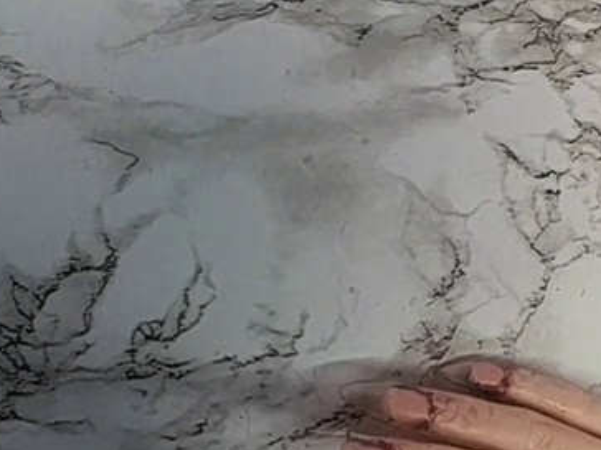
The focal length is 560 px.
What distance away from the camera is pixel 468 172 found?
0.175 metres

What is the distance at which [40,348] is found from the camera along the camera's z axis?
0.135 m

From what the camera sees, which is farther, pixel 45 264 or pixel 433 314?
pixel 433 314

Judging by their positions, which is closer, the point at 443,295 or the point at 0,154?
the point at 0,154

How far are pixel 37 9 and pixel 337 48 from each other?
0.095 meters

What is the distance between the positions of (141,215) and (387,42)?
0.316 feet

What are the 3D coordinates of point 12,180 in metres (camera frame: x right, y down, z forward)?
(-0.080, -0.014, 0.141)

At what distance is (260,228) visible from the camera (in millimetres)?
155

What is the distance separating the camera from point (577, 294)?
0.177m

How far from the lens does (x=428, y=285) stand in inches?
6.44

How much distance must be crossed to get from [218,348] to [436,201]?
79mm

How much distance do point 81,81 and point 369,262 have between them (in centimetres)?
9.9

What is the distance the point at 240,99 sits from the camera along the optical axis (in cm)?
16.1

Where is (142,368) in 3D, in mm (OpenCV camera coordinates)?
(-42, 37, 140)

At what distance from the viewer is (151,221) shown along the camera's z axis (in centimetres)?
14.8

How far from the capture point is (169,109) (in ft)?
0.510

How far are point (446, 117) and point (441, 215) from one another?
0.109 feet

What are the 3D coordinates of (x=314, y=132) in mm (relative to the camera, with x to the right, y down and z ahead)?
(4, -27, 164)

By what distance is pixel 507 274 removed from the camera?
171 millimetres

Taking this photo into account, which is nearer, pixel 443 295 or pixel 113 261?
pixel 113 261
